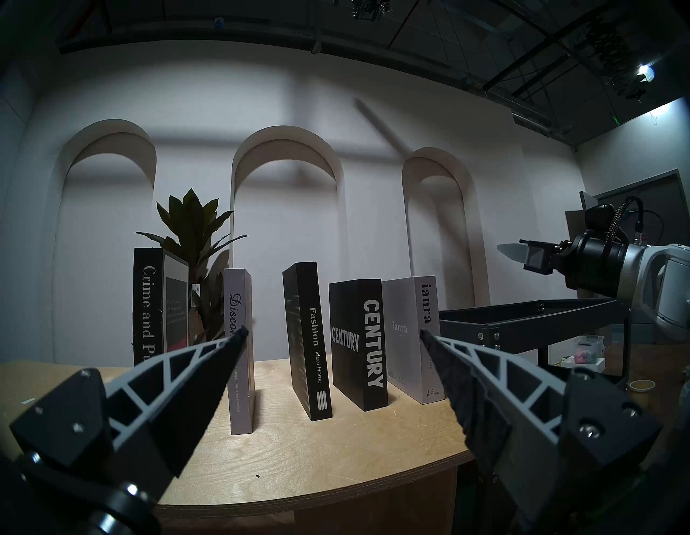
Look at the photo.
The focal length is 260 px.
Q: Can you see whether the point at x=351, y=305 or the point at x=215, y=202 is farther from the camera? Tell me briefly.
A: Farther: the point at x=215, y=202
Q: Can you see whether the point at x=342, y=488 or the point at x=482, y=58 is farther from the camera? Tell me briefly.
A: Farther: the point at x=482, y=58
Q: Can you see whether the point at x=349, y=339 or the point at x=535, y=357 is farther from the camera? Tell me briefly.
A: Farther: the point at x=535, y=357
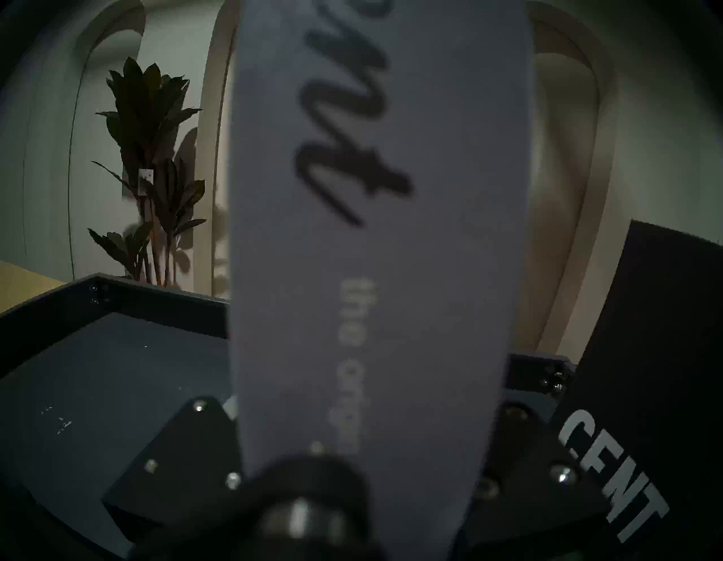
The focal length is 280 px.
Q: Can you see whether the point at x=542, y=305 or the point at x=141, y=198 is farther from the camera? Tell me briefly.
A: Farther: the point at x=542, y=305
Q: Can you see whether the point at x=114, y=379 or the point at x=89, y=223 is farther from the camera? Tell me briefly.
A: Farther: the point at x=89, y=223
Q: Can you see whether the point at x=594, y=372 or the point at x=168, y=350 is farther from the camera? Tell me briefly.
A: Farther: the point at x=168, y=350
